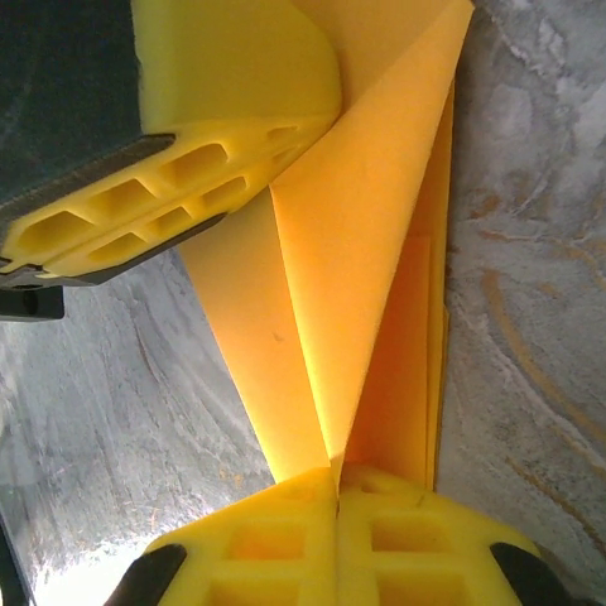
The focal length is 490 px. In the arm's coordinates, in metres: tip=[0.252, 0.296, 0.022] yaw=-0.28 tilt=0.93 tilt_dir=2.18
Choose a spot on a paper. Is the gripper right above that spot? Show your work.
Paper: at (362, 239)
Spot straight below the gripper: (363, 482)
Gap right in the image ≈ 0.008 m
Gap up in the image ≈ 0.047 m
Image right, in the arm's axes = (cos(yaw), sin(yaw)) = (cos(-0.28), sin(-0.28)) = (0.961, -0.276)
Image up, in the arm's axes = (-sin(yaw), cos(yaw)) = (0.276, 0.961)
Move = gap right · image right + gap up · image up = 0.008 · (0.961, -0.276) + 0.047 · (0.276, 0.961) = (0.021, 0.043) m
Goal = tip + move = (0.252, 0.296) + (0.021, 0.043) = (0.273, 0.339) m
Distance to move = √(0.021² + 0.043²) = 0.048 m
Lined up (within 0.02 m)? 0.048 ≥ 0.02, so no
